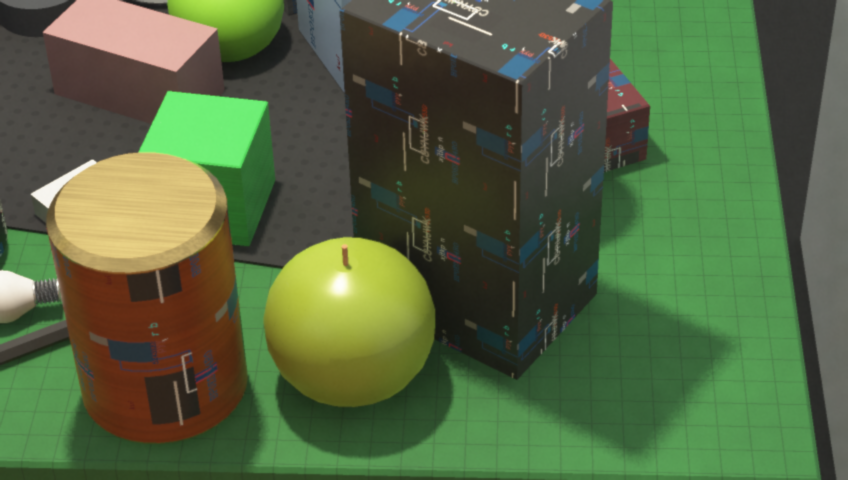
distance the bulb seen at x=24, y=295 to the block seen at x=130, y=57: 15.4 centimeters
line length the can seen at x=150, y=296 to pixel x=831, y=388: 125.9 centimeters
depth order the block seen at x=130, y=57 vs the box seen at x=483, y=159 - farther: the block
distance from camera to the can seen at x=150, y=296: 75.5 centimeters
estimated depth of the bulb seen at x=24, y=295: 86.6 centimeters
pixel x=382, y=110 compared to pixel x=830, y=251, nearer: pixel x=382, y=110
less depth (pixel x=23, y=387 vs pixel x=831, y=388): pixel x=23, y=387
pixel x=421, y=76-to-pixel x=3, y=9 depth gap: 27.4 centimeters
